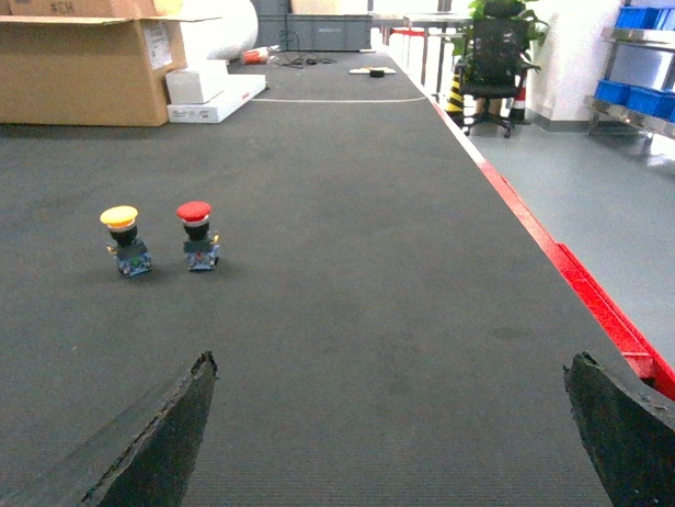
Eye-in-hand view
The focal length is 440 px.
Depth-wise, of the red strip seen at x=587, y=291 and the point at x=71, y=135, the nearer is the red strip seen at x=587, y=291.
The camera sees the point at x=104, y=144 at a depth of 103.0 cm.
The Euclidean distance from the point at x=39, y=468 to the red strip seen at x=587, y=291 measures 55.4 cm.
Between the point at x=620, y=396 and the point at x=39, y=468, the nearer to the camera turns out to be the point at x=620, y=396.
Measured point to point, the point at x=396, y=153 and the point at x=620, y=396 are 92.9 cm apart.
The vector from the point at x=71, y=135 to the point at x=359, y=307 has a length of 97.7 cm.
